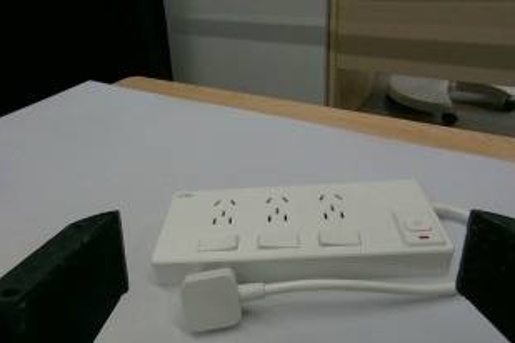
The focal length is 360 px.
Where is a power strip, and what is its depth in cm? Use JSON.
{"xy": [352, 230], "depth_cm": 26.6}
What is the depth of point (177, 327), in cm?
24.3
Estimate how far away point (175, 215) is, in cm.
30.0
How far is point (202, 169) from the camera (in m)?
0.401
